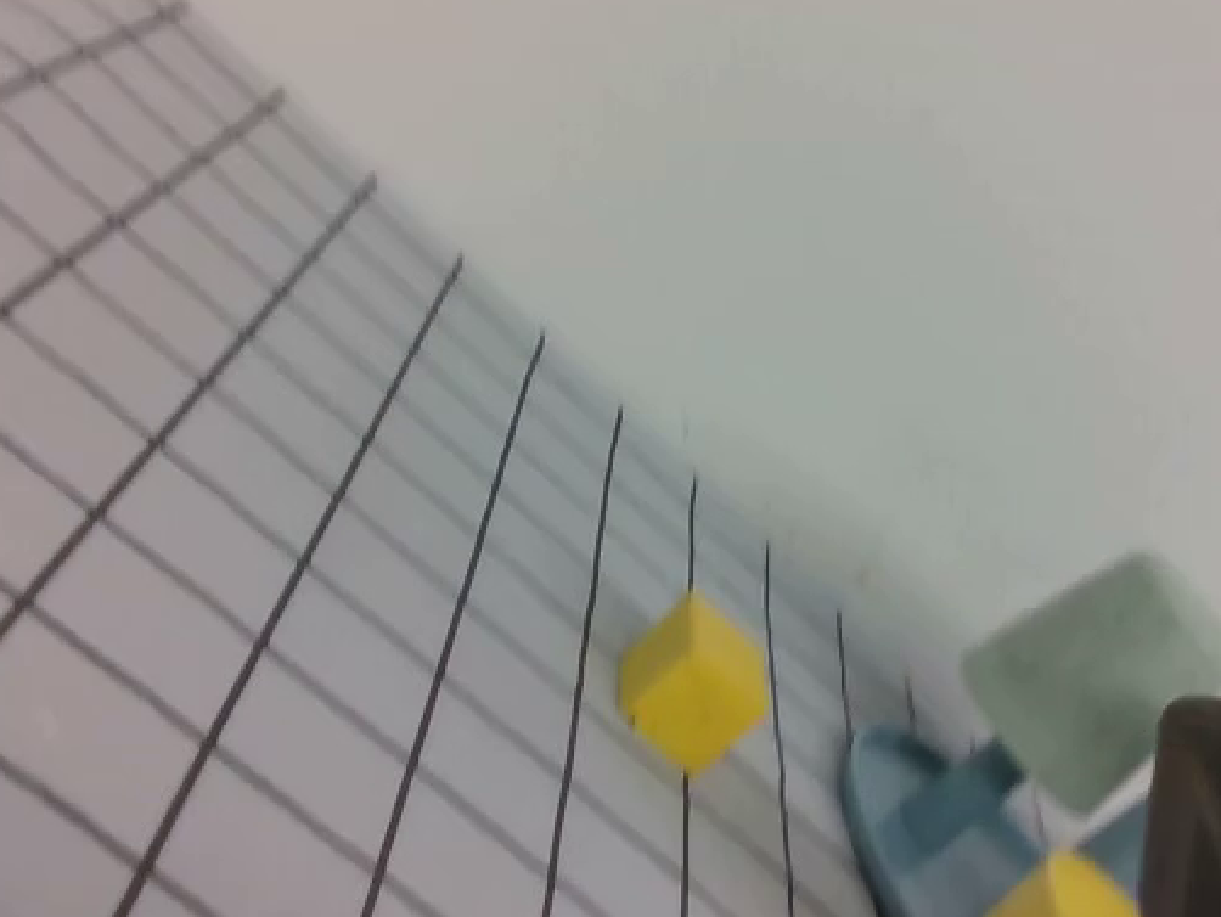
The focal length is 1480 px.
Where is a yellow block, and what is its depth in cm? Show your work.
Position in the image: (691, 679)
Opposite edges: (640, 734), (747, 635)
Size in the image = sqrt((747 - 640)^2 + (734 - 635)^2) = 146 px
Actual size: about 4.8 cm
Depth = focal length * actual size / size in the image = 1480 * 4.8 / 146 = 48.7 cm
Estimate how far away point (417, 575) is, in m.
0.433
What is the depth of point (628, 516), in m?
0.588
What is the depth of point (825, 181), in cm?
63.5
